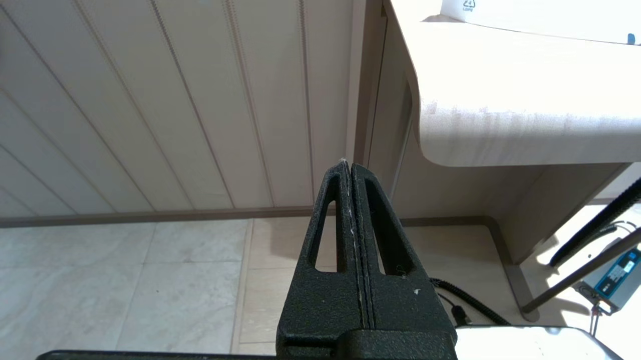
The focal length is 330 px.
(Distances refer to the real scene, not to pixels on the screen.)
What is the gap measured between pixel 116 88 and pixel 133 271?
2.004 feet

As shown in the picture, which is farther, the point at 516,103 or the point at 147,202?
the point at 147,202

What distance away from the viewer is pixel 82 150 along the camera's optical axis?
84.8 centimetres

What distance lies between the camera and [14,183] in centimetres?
95.7

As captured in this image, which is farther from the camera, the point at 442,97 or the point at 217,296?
the point at 217,296

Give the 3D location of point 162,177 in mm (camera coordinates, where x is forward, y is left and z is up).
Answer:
(960, 479, 20)

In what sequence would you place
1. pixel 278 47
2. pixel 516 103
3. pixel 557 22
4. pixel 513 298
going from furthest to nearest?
pixel 513 298 > pixel 278 47 > pixel 557 22 > pixel 516 103

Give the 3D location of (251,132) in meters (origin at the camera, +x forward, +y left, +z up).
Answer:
(0.815, 0.182, 0.129)

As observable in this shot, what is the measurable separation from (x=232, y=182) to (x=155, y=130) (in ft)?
0.874

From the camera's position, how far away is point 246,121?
0.786 metres

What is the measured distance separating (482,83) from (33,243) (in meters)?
1.428

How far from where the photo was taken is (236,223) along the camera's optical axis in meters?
1.099

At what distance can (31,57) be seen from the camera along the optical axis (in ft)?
2.050

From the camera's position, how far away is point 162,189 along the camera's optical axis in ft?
3.310

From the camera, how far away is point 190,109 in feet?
2.448

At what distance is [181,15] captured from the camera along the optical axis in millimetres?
571

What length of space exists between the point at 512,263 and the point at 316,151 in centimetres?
71.4

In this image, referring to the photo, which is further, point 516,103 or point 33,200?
point 33,200

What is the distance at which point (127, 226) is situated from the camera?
111.4cm

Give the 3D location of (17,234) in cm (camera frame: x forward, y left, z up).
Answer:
(112.4, 107.5, -17.9)

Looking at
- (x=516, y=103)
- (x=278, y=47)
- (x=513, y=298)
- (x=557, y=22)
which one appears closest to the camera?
(x=516, y=103)

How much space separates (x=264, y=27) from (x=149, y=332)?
0.880 m

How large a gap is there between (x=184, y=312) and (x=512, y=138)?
38.06 inches
